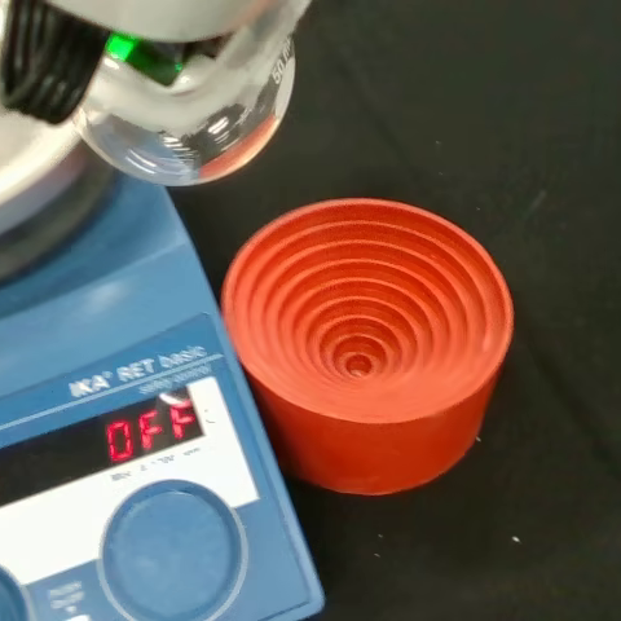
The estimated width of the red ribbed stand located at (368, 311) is 9.0cm.
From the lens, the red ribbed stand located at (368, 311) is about 28.8cm away.
